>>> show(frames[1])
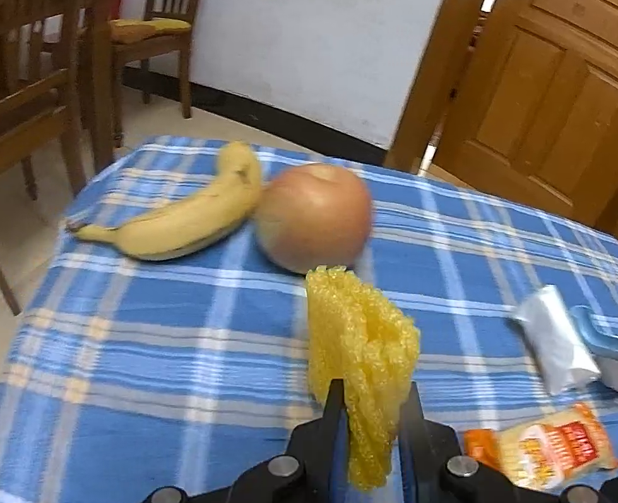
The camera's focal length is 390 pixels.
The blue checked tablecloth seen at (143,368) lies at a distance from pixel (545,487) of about 8 inches.
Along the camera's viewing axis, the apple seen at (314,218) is 8 inches out.
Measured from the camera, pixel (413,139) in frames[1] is 53 inches away.
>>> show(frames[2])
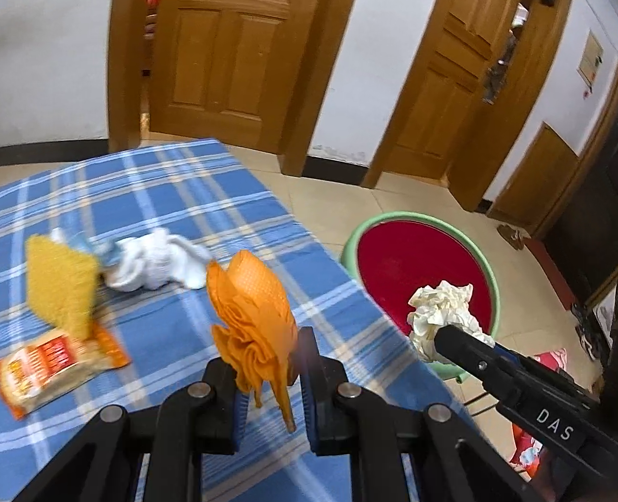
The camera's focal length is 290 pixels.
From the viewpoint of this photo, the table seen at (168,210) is 11 inches away.
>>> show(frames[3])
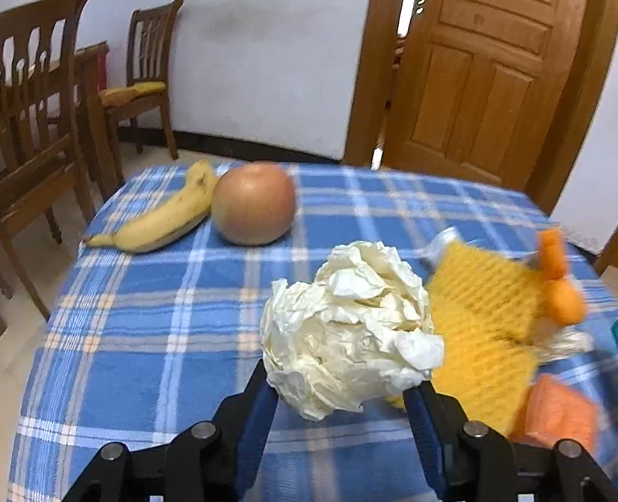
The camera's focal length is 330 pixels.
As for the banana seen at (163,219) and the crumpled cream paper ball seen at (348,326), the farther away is the banana.
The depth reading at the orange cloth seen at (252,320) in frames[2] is 4 inches.
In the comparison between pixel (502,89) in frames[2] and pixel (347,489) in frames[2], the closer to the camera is pixel (347,489) in frames[2].
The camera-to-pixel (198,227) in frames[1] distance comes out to 9 inches.
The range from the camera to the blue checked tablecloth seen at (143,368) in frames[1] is 7 inches.
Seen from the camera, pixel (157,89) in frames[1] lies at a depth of 71 inches.
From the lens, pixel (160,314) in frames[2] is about 8 inches away.
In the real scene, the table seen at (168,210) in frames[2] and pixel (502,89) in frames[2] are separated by 84 inches, point to point.
